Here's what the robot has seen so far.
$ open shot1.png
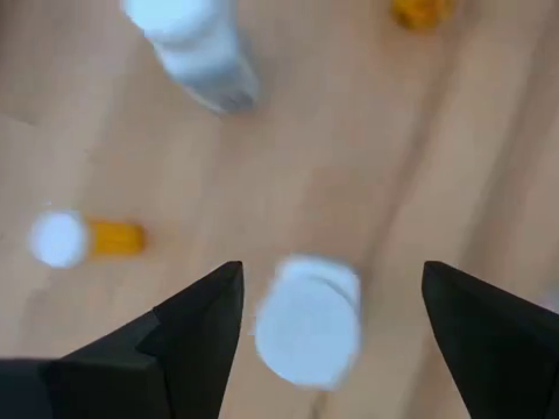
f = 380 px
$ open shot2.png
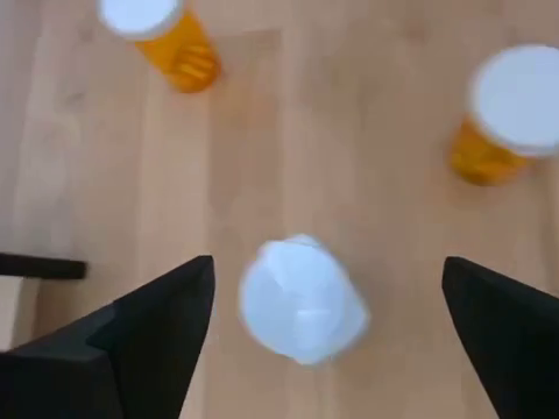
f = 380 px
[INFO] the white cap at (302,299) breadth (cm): 4
